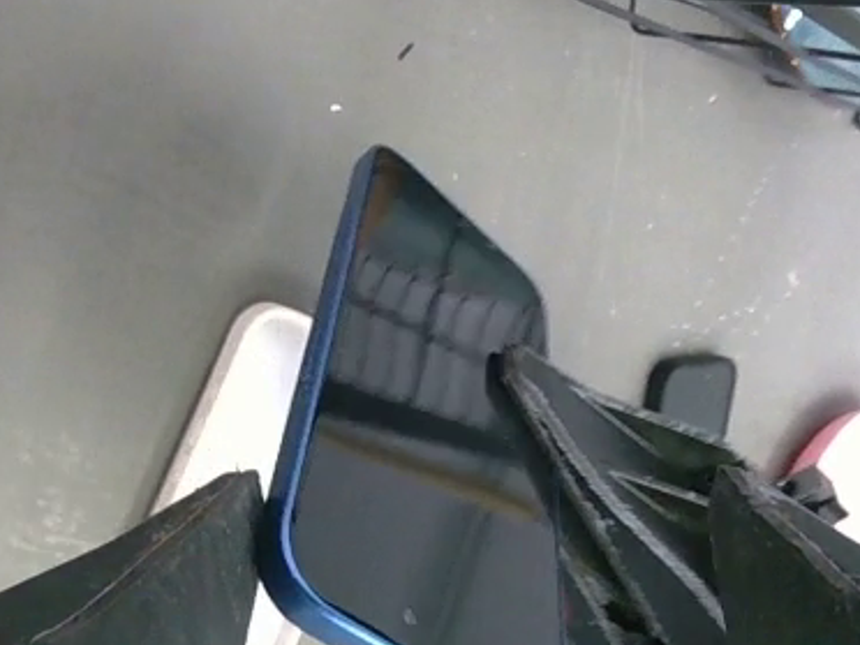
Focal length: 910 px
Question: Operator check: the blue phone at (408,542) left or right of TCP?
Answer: left

